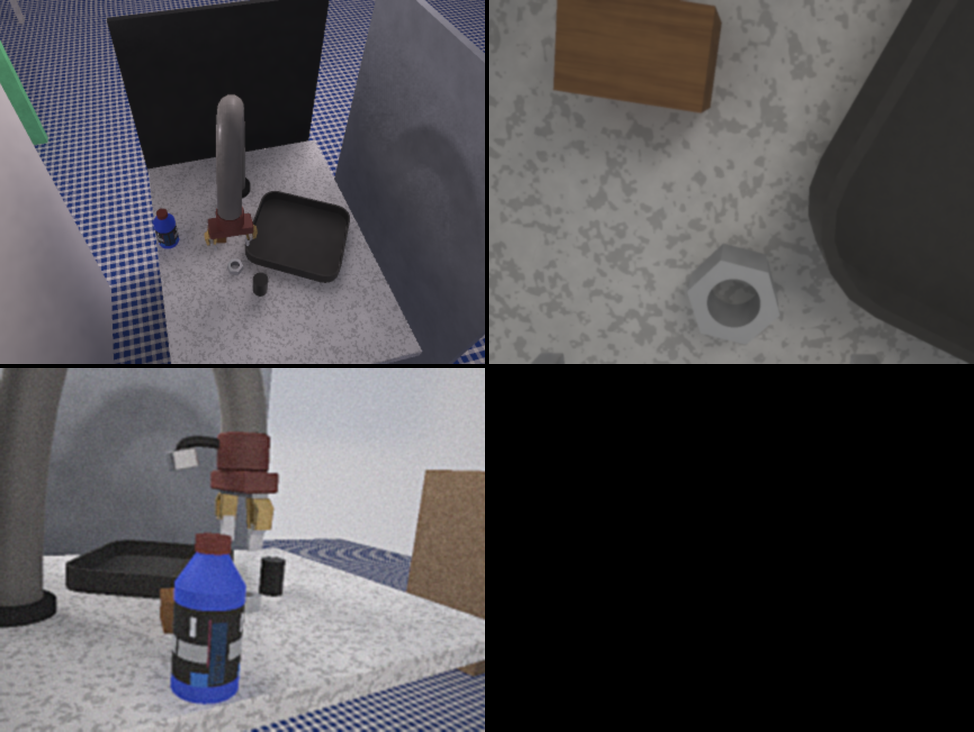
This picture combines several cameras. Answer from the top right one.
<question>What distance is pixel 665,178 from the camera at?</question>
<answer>~19.1 centimetres</answer>
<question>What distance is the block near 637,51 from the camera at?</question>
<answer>~14.1 centimetres</answer>
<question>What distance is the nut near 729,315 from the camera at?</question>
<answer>~19.5 centimetres</answer>
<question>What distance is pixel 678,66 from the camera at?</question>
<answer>~14.2 centimetres</answer>
